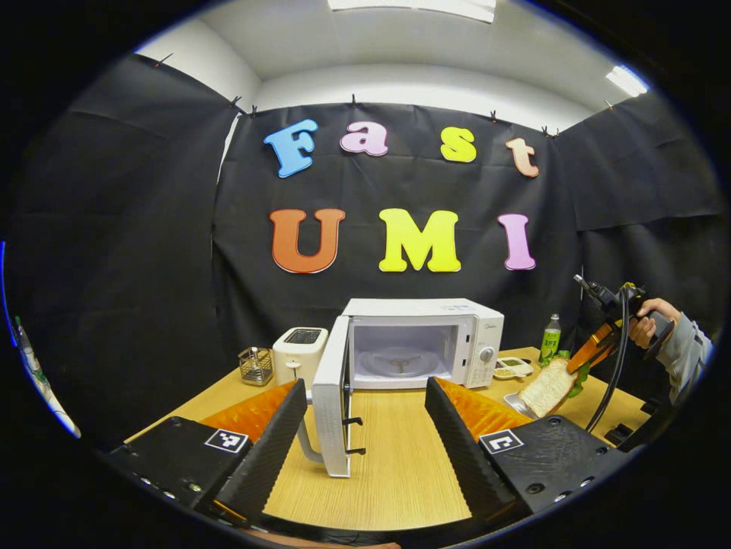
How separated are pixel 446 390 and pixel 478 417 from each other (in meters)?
0.04

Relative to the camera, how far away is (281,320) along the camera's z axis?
0.90 metres

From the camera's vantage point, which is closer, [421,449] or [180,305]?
[421,449]

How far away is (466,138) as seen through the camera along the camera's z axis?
935 millimetres

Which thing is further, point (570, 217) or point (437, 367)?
point (570, 217)

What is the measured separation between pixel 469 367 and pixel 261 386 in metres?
0.53

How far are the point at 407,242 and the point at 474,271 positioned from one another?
30.0 centimetres

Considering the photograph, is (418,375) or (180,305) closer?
(418,375)

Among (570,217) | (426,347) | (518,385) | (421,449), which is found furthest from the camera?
(570,217)

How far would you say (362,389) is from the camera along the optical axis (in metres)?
0.54

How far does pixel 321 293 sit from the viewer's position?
0.92 meters

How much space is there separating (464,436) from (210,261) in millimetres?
1030

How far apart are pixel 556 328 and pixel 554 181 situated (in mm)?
896

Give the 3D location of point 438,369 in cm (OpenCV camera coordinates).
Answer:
(19.0, 28.3, 57.5)

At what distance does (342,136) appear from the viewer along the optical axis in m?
0.94

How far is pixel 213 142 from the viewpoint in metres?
0.75

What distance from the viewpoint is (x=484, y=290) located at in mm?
894

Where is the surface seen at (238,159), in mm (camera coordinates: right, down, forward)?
(-567, -579, 866)

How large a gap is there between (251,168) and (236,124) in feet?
1.12

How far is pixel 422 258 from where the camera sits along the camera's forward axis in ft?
3.10

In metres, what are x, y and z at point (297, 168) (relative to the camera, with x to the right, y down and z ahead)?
(-0.295, -0.514, 0.929)

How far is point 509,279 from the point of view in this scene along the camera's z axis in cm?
88.9

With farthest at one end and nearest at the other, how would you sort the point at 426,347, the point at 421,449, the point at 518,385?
the point at 426,347
the point at 518,385
the point at 421,449
